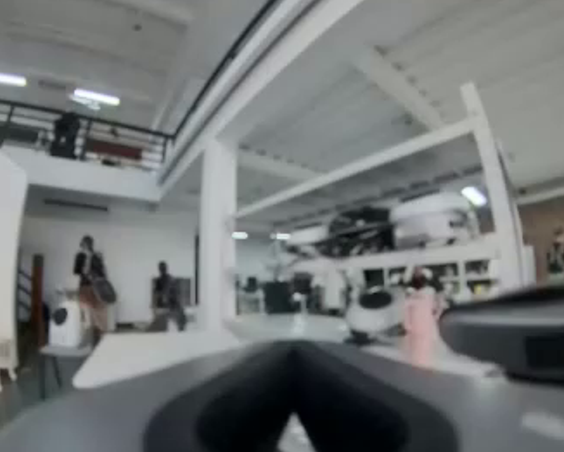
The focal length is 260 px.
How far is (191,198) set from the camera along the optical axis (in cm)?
466.9

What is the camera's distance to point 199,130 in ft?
8.742

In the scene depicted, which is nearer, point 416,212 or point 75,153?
point 416,212

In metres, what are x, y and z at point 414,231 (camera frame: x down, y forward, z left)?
(0.022, 0.859, -0.466)

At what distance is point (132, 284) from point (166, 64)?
199.40 inches

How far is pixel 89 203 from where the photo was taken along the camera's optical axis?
4.130 metres

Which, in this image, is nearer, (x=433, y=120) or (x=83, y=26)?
(x=433, y=120)

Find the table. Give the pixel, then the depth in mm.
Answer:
[156, 354], 1029 mm

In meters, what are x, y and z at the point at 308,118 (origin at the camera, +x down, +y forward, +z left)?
(-1.088, 2.499, -0.270)

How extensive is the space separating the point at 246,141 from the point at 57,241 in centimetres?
393.2

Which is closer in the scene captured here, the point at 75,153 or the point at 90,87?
the point at 75,153

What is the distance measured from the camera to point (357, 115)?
242.6 centimetres

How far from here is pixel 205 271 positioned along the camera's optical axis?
2.154m

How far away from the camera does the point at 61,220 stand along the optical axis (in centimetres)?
392.5

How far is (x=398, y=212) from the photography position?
98.1 cm

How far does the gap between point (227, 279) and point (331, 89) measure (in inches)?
73.53

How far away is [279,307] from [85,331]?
1.678m

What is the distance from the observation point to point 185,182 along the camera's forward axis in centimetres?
350.9
